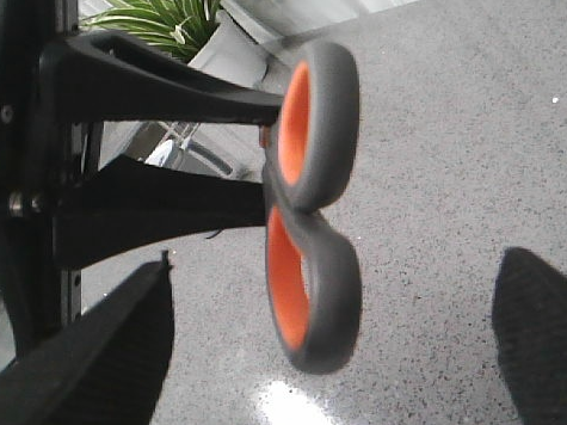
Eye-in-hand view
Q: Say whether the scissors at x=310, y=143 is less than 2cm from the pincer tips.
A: no
